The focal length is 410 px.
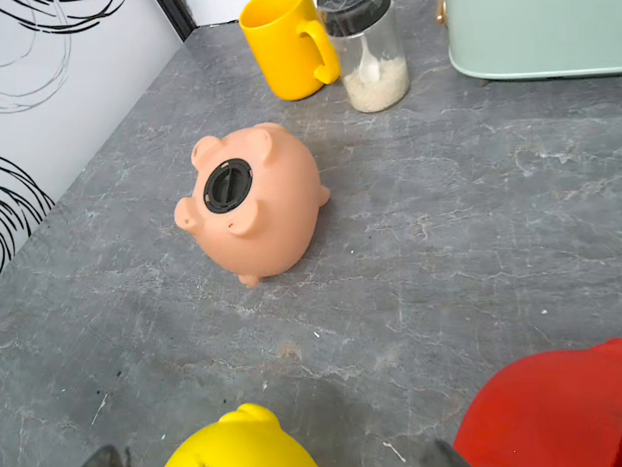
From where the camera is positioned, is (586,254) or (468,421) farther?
(586,254)

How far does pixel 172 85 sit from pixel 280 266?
0.462 metres

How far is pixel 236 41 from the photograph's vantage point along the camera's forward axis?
642 mm

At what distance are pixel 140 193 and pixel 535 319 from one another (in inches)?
17.71

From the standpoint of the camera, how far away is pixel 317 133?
44.7cm

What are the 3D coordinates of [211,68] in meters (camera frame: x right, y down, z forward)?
(-0.159, -0.241, 0.629)

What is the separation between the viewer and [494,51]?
0.349m

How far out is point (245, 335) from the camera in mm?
340

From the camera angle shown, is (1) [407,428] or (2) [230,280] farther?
(2) [230,280]

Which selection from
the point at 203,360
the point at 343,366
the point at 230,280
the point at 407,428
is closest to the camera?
the point at 407,428

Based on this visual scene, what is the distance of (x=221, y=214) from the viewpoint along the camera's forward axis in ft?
0.961

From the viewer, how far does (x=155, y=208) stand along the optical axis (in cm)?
48.5

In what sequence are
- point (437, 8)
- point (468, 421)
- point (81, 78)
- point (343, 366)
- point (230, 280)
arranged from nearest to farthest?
point (468, 421)
point (343, 366)
point (230, 280)
point (437, 8)
point (81, 78)

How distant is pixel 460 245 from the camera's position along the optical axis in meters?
0.315

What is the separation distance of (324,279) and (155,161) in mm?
328

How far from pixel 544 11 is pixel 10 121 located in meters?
0.682

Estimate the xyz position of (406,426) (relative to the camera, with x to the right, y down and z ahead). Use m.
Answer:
(0.057, 0.111, 0.262)

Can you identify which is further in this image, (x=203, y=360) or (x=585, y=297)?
(x=203, y=360)

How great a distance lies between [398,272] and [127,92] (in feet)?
2.071

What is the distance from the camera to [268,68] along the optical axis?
0.457 metres

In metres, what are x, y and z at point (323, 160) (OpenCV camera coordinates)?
(0.010, -0.069, 0.418)

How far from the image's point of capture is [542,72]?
0.346m

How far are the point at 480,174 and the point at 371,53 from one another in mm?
140
